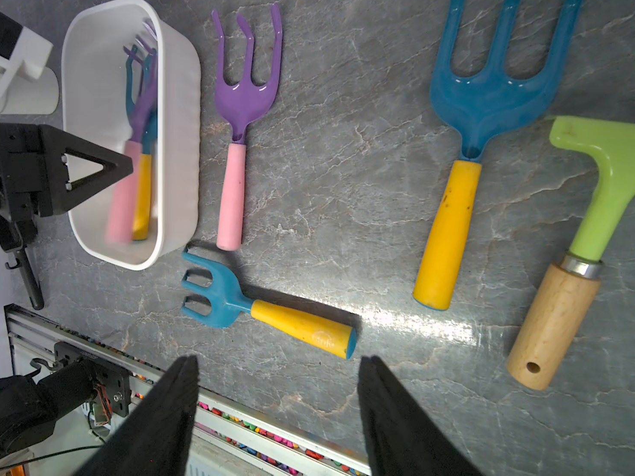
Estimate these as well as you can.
Input: If a point cloud filter discards everything nearer than a cutoff distance, which of the green scraper at column 611, row 169 or the small blue rake at column 301, row 325 could survive while the other is cut?
(A) the small blue rake
(B) the green scraper
Output: (A) the small blue rake
Input: If a robot mixed up left and right and fetched what it thought was the right one of the green scraper at column 611, row 169 and the large blue fork at column 485, row 93 in this image, which would it bring, the green scraper at column 611, row 169 or the large blue fork at column 485, row 93?
(A) the green scraper
(B) the large blue fork
Output: (B) the large blue fork
Input: If a ripple spread out evenly in all directions from the camera, which object would it pass second, the green scraper at column 611, row 169 or the small blue rake at column 301, row 325?
(A) the green scraper
(B) the small blue rake
Output: (B) the small blue rake
Input: To stop the green scraper at column 611, row 169 from being pushed sideways into the small blue rake at column 301, row 325, which side of the green scraper at column 611, row 169 should a stopper go on, right or left, as the camera sees it?
(A) left
(B) right
Output: (A) left
Input: Would the large blue fork at column 485, row 93 have to shift right in the image to move horizontally toward the small blue rake at column 301, row 325?
(A) no
(B) yes
Output: (A) no
